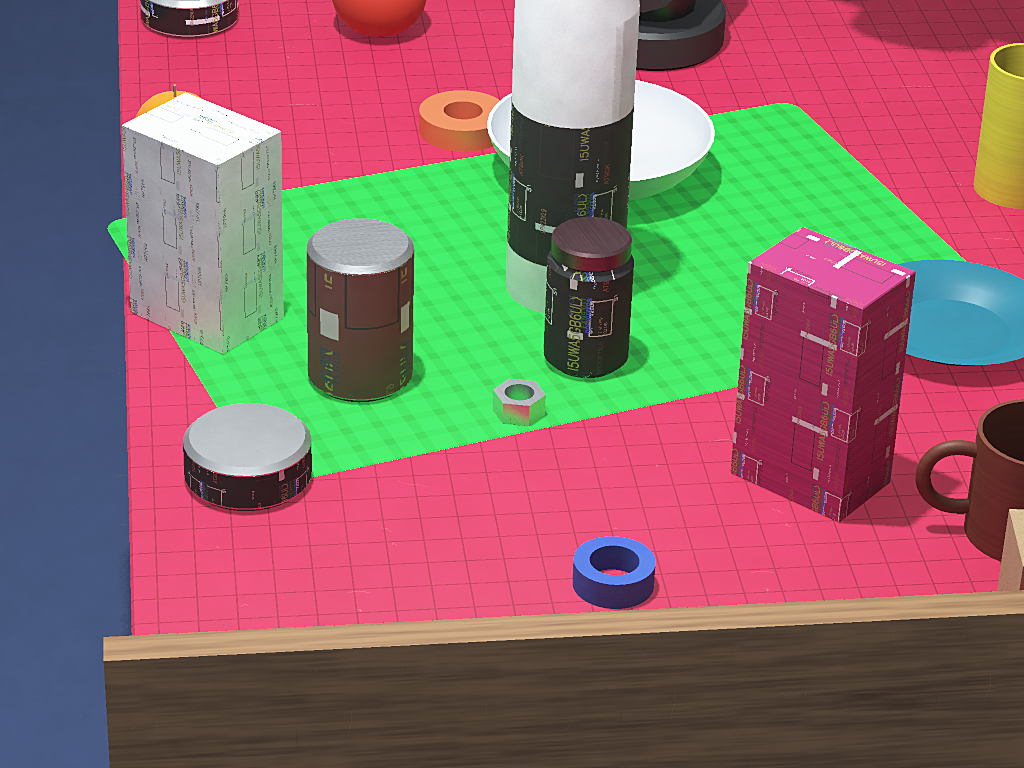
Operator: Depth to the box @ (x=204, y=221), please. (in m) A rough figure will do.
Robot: approx. 2.0 metres
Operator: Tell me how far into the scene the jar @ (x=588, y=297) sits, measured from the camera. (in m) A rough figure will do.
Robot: approx. 2.0 metres
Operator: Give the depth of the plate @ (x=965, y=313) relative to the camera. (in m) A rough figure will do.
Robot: approx. 2.2 metres
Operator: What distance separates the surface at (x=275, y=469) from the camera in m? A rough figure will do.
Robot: approx. 1.9 metres
